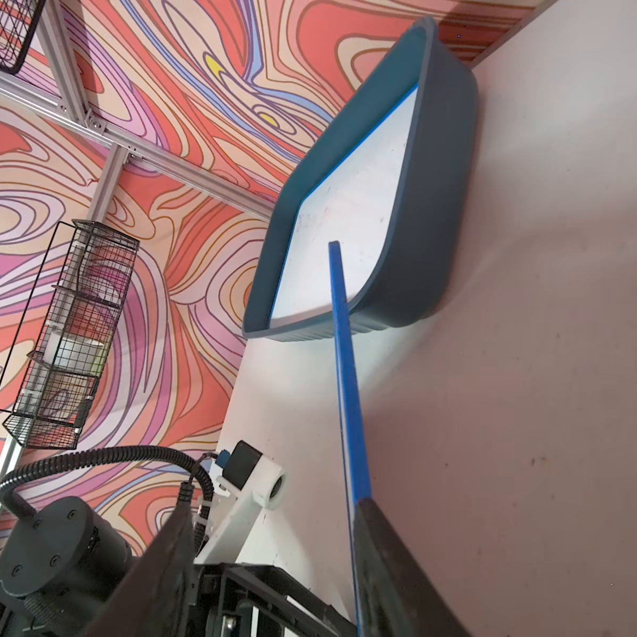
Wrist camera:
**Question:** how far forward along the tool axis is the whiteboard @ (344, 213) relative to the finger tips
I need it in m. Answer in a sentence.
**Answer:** Along the tool axis, the whiteboard @ (344, 213) sits beyond the tool tip by 0.375m.

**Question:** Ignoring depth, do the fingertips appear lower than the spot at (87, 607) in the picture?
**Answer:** No.

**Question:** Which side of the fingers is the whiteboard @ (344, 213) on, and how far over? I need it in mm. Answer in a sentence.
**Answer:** The off-center distance of the whiteboard @ (344, 213) from the gripper centerline is 77mm to the right.

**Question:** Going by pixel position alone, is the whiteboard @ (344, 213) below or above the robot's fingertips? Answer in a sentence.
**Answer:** In the shot, the whiteboard @ (344, 213) is above the robot's fingertips.

